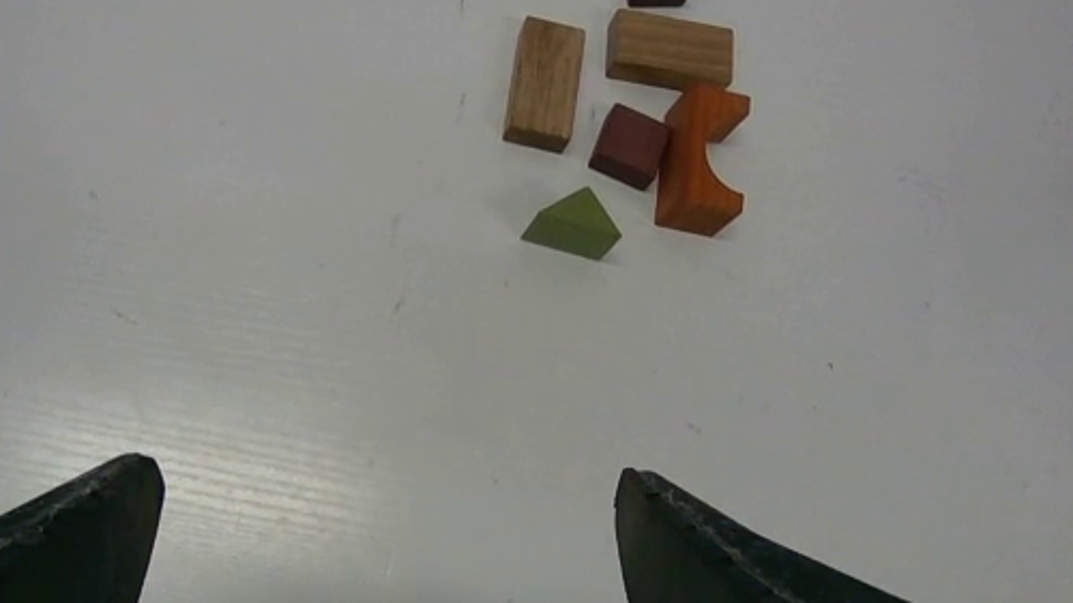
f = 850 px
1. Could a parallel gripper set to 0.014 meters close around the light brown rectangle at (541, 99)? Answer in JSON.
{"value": false}
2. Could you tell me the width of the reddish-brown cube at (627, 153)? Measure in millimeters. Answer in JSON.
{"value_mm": 31}
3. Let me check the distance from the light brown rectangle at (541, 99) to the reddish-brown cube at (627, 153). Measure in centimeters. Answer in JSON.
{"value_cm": 4.6}
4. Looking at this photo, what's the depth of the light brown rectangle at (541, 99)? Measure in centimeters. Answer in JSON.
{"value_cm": 38.5}
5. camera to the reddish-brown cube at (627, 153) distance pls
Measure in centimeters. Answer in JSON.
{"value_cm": 38.6}
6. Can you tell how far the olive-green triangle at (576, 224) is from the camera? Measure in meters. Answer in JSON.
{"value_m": 0.360}
